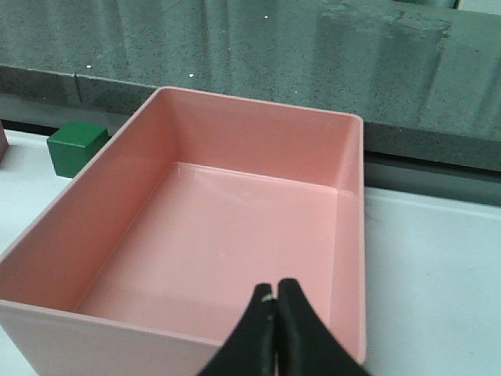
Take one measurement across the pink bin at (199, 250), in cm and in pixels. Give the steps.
Physical span ≈ 25.3 cm
Edges: (11, 245), (364, 245)
Apparent span = 364 − 11 = 353 px
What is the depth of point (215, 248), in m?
0.436
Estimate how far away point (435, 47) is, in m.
0.727
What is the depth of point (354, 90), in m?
0.564
